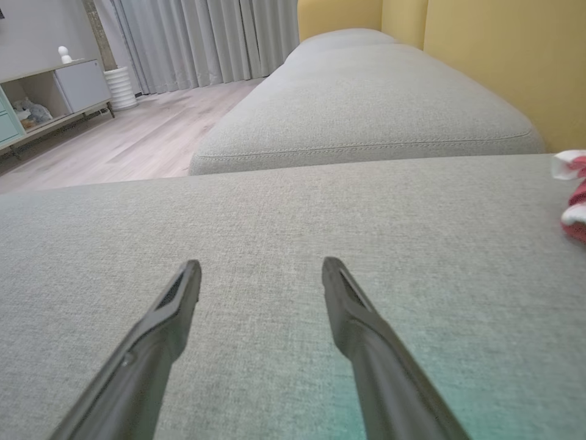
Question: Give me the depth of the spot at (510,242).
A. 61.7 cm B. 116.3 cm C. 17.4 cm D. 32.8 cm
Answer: C

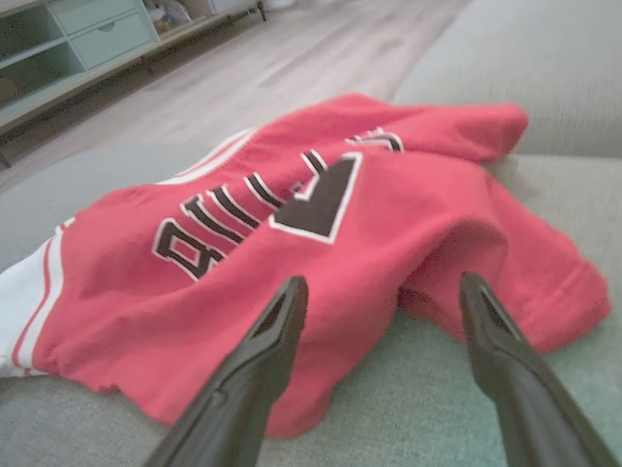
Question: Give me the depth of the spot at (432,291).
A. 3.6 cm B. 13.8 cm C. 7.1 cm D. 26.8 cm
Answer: B

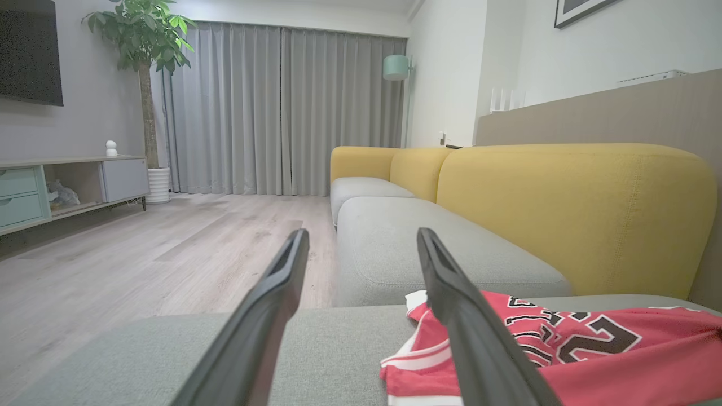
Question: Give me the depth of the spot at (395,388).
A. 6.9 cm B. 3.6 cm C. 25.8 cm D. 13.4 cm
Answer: C

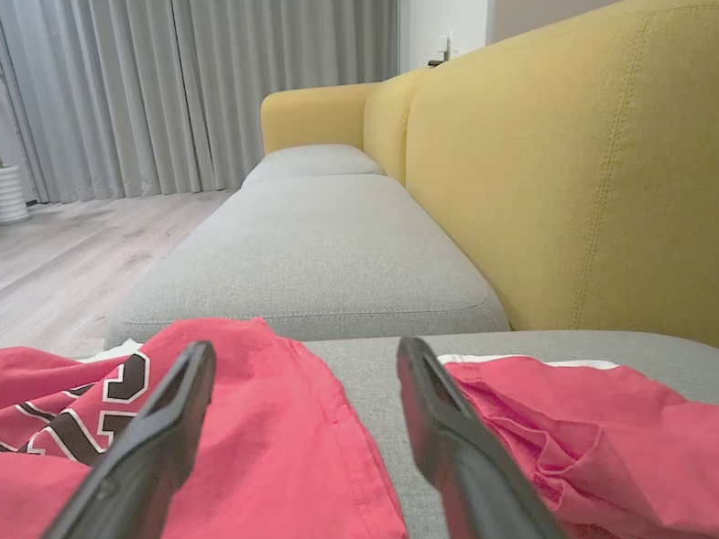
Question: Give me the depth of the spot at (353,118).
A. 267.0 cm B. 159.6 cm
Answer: A

